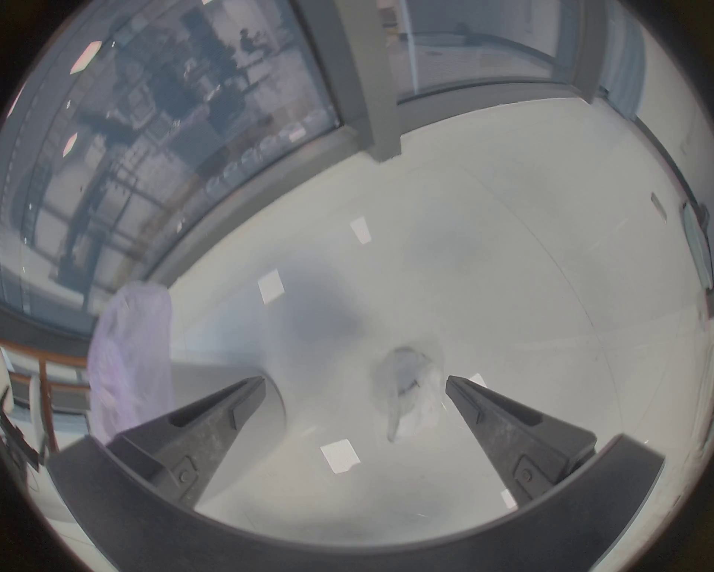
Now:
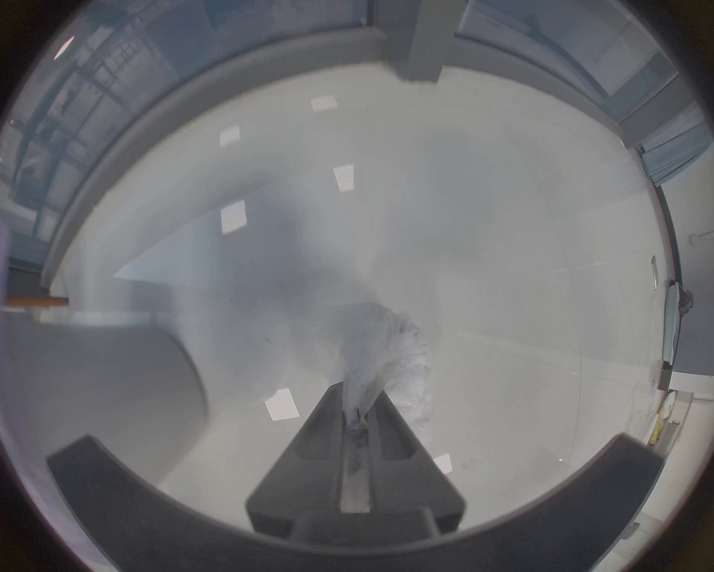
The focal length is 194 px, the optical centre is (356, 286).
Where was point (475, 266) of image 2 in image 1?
[458, 277]
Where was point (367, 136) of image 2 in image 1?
[366, 213]
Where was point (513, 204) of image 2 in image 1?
[480, 222]
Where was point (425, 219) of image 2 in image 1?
[415, 257]
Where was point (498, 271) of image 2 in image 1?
[478, 275]
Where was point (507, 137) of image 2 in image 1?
[465, 171]
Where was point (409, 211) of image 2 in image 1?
[403, 256]
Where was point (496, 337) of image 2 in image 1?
[491, 323]
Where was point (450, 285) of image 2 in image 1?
[443, 295]
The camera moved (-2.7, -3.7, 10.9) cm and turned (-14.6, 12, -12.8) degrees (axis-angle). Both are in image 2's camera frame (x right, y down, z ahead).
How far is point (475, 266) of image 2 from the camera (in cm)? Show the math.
Match in image 1: (458, 277)
Lens distortion: too large to triangulate
Estimated depth ≈ 20.2 cm
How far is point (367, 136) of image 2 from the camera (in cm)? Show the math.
Match in image 1: (366, 213)
Lens distortion: too large to triangulate
Estimated depth ≈ 21.5 cm
